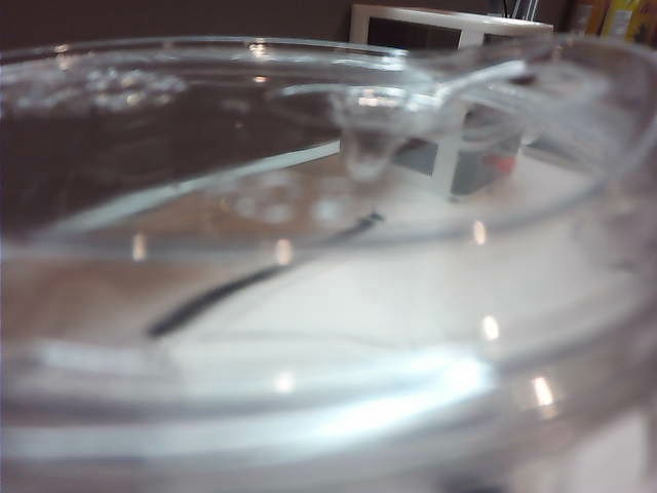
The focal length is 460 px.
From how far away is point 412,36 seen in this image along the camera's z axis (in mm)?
426

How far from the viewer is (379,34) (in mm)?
446

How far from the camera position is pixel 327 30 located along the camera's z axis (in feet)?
1.459

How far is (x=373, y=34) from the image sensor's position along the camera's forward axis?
45.0 cm

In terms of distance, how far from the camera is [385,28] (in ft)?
1.443

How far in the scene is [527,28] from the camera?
0.401 m

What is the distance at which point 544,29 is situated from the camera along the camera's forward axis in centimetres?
43.0

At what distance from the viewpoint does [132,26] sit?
309mm

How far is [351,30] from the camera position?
46.2 cm
